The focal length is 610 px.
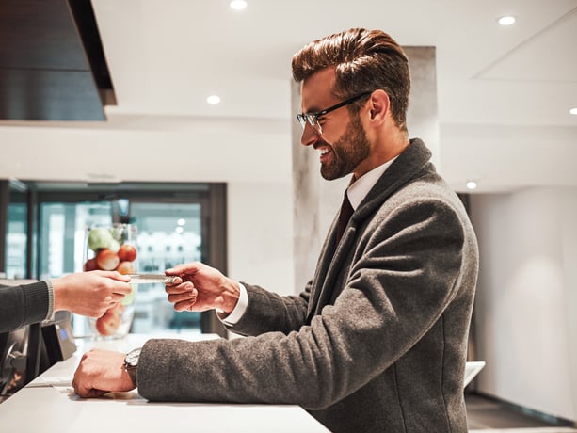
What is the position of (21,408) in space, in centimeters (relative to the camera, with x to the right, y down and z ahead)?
(-40, 29, 90)

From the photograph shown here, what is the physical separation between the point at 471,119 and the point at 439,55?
1.51m

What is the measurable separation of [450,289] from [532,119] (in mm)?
4202

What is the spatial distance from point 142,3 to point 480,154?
3.67m

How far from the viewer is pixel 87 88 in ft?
11.0

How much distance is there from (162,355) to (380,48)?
727 millimetres

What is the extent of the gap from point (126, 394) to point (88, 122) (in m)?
3.80

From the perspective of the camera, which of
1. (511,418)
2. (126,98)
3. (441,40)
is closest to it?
(441,40)

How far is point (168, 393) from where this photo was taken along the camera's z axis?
35.2 inches

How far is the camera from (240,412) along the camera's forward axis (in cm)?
85

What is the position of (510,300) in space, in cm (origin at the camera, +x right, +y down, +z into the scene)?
(259, 98, 713)

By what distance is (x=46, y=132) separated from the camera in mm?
4536

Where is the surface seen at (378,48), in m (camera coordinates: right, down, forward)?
(0.18, -0.33, 1.21)

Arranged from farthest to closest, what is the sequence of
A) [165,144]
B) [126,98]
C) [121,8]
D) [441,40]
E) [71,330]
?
[165,144] → [126,98] → [441,40] → [121,8] → [71,330]

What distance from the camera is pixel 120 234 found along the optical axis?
2260 mm

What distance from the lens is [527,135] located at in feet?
16.3

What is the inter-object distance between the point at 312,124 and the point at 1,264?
600 centimetres

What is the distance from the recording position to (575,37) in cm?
310

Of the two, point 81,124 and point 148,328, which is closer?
point 81,124

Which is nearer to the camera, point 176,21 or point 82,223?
point 176,21

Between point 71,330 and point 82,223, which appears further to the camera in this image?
point 82,223

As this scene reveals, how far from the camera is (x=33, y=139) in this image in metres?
4.73

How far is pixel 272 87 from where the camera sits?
3.89 m
